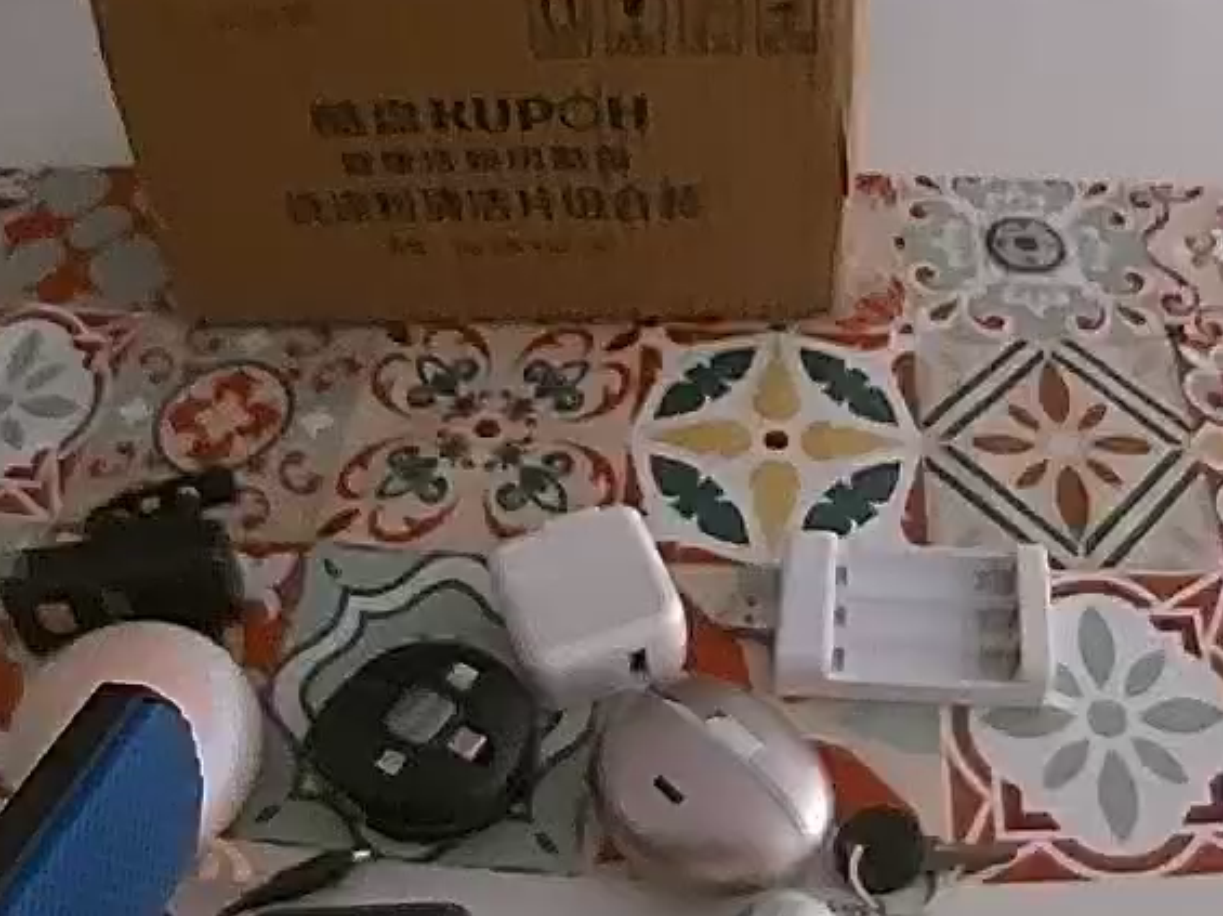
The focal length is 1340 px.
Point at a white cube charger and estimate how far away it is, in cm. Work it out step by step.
Pixel: (589, 607)
Edge pixels: (510, 644), (669, 576)
Size in the image = sqrt((669 - 510)**2 + (644 - 576)**2) = 173 px
True size ~ 4.4 cm
Depth = focal length * true size / size in the image = 1340 * 4.4 / 173 = 34.1 cm
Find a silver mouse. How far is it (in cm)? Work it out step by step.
Pixel: (717, 782)
Edge pixels: (594, 786), (832, 786)
Size in the image = 832 - 594 = 238 px
True size ~ 5.6 cm
Depth = focal length * true size / size in the image = 1340 * 5.6 / 238 = 31.5 cm
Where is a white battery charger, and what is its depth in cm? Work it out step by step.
Pixel: (912, 616)
Edge pixels: (775, 616), (1050, 628)
Size in the image = sqrt((1050 - 775)**2 + (628 - 616)**2) = 275 px
True size ~ 7.3 cm
Depth = focal length * true size / size in the image = 1340 * 7.3 / 275 = 35.6 cm
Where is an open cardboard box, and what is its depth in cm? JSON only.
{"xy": [481, 107], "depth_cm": 38.7}
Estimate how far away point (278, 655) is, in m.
0.35
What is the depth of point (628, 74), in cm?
37.9
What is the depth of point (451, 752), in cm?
30.6
